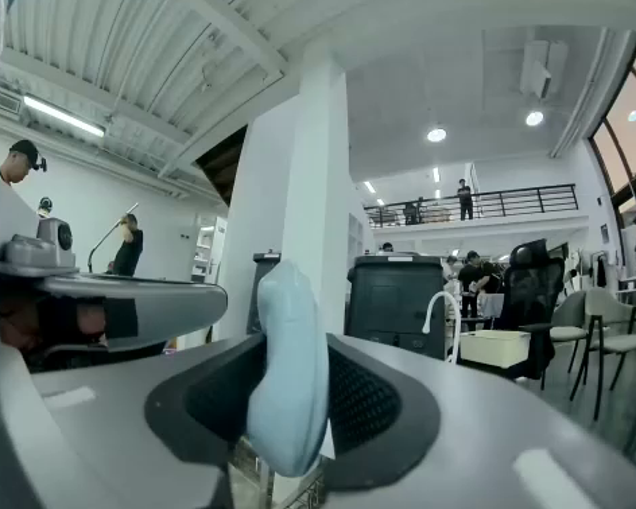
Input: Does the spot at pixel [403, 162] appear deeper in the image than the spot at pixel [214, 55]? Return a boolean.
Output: true
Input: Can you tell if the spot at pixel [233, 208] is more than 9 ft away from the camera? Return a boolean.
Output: false
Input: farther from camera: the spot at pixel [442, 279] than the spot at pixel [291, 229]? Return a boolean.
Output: true
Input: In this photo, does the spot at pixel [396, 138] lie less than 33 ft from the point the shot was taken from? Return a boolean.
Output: true
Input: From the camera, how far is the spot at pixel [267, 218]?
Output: 4.8 ft
